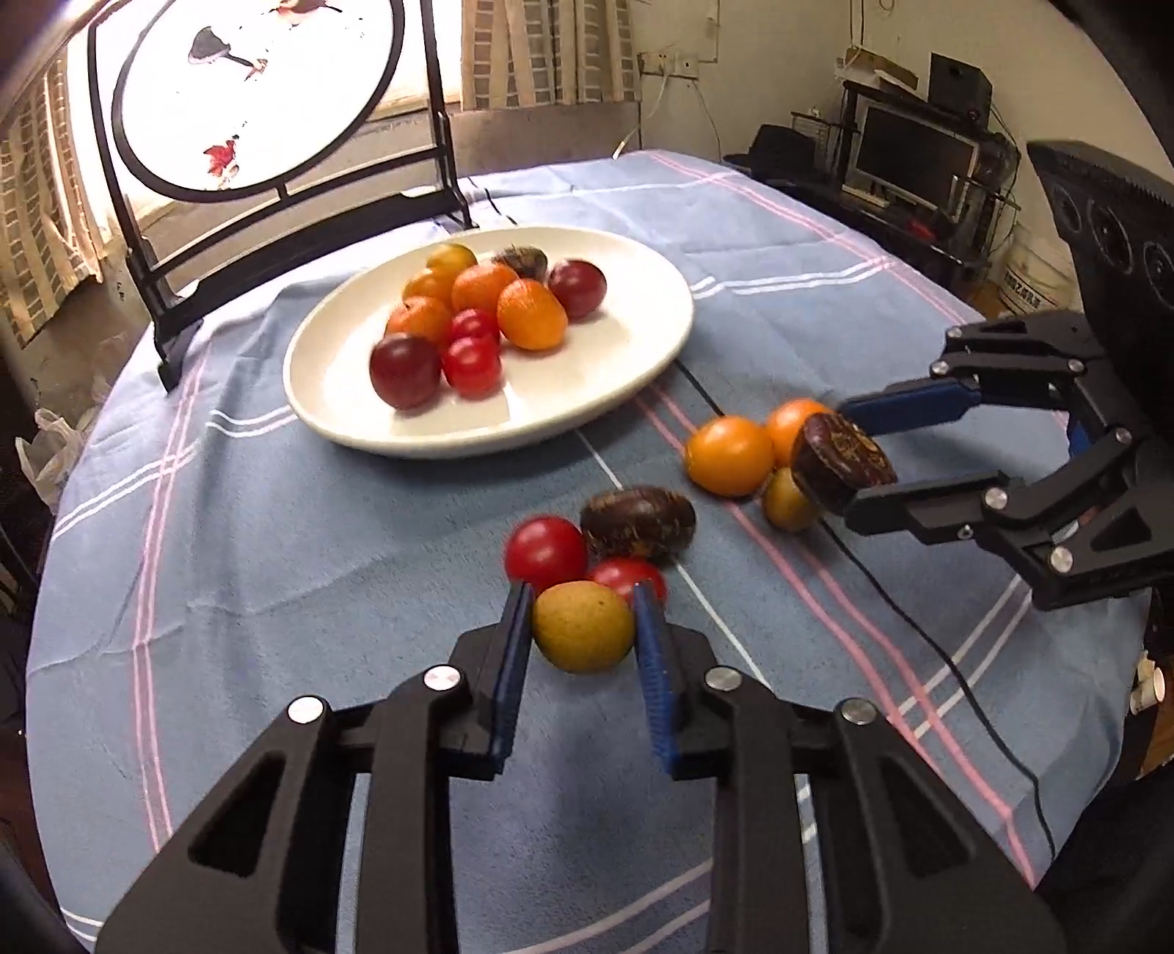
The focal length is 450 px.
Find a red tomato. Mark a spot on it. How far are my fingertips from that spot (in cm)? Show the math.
Where the fingertips would meet: pixel (580, 600), depth ≈ 13.1 cm
Red tomato: pixel (544, 555), depth ≈ 15.5 cm
Ahead = object depth - fingertip depth = 15.5 - 13.1 = 2.4 cm
Right of the fingertips ≈ -1.2 cm
Down from the fingertips ≈ -1.0 cm
Distance = √(ahead² + right² + down²) = √(2.4² + (-1.2)² + (-1.0)²) = 2.9 cm
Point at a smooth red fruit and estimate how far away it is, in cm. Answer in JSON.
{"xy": [405, 362], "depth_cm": 20.5}
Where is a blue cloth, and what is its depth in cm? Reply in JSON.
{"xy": [234, 564], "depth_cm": 17.2}
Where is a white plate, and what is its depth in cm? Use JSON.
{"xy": [613, 352], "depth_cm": 25.5}
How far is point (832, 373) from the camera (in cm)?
25.4
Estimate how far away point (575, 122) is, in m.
0.91
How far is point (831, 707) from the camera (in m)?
0.13
